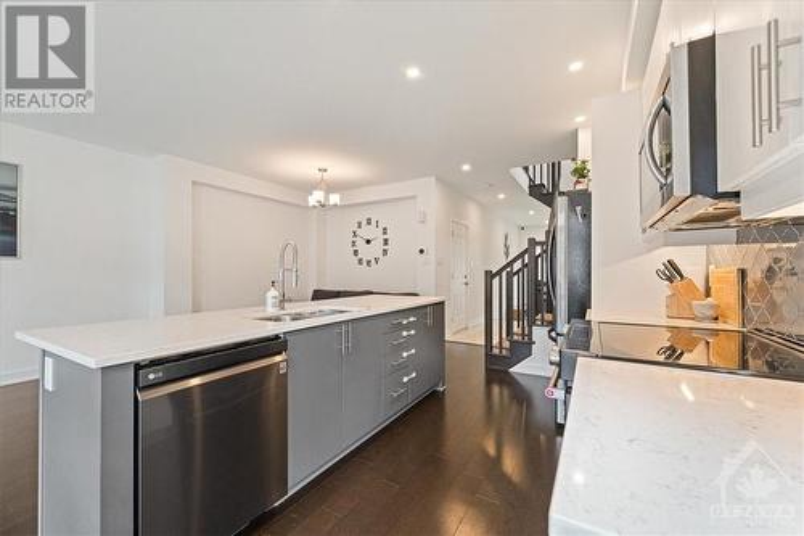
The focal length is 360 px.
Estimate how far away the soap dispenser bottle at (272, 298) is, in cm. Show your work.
Edges: (272, 280), (272, 312)
Actual size ≈ 20.3 cm
Apparent size = 312 − 280 = 32 px
Distance = focal length × actual size ÷ apparent size = 360 × 20.3 ÷ 32 = 228.4 cm
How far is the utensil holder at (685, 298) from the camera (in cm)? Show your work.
Edges: (686, 277), (686, 319)
Actual size ≈ 21.2 cm
Apparent size = 319 − 277 = 42 px
Distance = focal length × actual size ÷ apparent size = 360 × 21.2 ÷ 42 = 181.7 cm
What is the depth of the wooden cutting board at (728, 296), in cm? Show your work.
Edges: (726, 266), (726, 324)
Actual size ≈ 25.9 cm
Apparent size = 324 − 266 = 58 px
Distance = focal length × actual size ÷ apparent size = 360 × 25.9 ÷ 58 = 160.8 cm
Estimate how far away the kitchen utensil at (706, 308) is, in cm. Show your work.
Edges: (692, 309), (717, 309)
Actual size ≈ 12.2 cm
Apparent size = 717 − 692 = 25 px
Distance = focal length × actual size ÷ apparent size = 360 × 12.2 ÷ 25 = 175.7 cm
